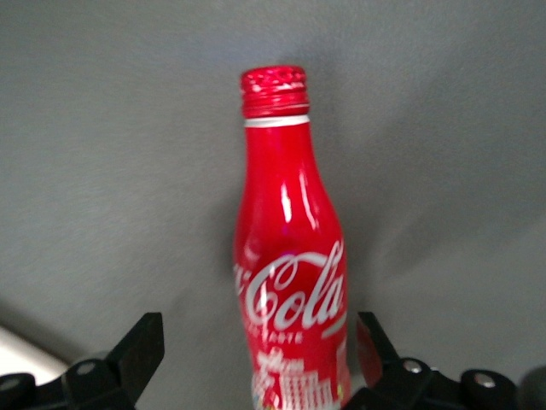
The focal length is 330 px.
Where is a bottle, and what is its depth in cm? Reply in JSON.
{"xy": [288, 248], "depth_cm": 12.5}
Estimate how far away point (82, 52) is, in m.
0.147
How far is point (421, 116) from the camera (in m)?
0.155
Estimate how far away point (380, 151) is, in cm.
15.9
